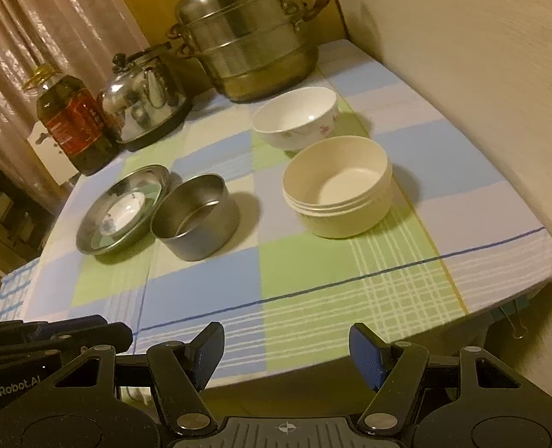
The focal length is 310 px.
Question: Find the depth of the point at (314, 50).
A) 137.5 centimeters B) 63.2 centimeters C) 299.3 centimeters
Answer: B

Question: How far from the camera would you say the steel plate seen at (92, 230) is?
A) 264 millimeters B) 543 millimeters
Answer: B

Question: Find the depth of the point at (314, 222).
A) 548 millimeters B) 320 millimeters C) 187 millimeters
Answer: B

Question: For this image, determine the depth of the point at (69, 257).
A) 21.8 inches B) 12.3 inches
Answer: A

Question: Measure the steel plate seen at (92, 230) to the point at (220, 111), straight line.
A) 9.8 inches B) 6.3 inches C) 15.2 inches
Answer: C

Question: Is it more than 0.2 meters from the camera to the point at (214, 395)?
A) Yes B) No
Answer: A

